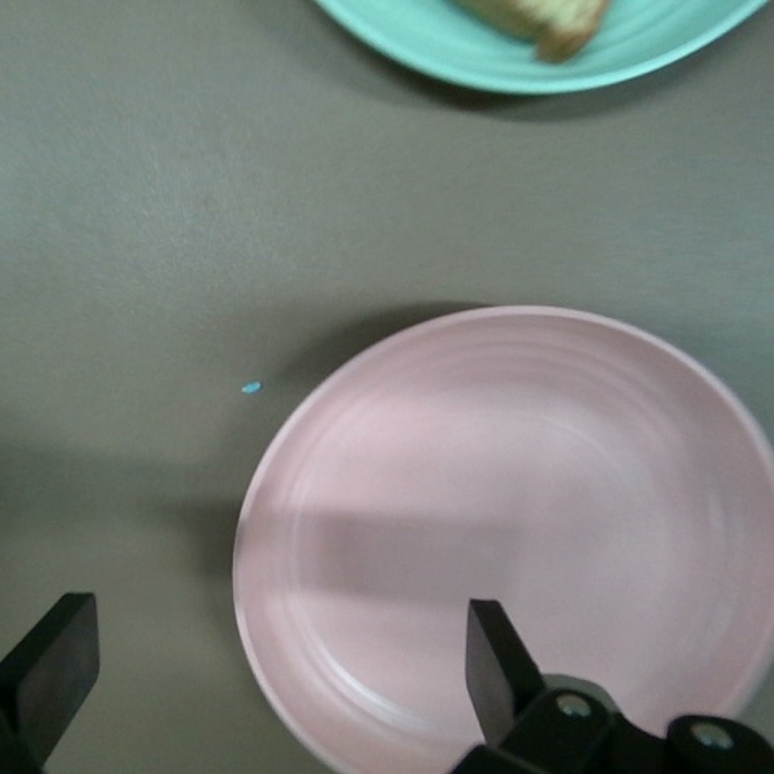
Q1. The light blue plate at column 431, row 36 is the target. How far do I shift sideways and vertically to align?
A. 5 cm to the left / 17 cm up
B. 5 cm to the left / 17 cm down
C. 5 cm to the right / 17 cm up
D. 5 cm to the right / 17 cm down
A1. C

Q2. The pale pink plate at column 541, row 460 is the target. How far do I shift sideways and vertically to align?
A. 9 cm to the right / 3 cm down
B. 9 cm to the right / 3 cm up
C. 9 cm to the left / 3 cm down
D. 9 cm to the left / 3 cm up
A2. B

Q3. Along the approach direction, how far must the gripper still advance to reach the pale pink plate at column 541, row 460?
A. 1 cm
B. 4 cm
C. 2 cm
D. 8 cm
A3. D

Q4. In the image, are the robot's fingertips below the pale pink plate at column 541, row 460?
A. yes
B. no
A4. A

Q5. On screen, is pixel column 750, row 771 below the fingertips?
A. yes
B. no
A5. A

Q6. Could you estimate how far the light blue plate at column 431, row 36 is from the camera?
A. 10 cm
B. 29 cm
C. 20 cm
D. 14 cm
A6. C

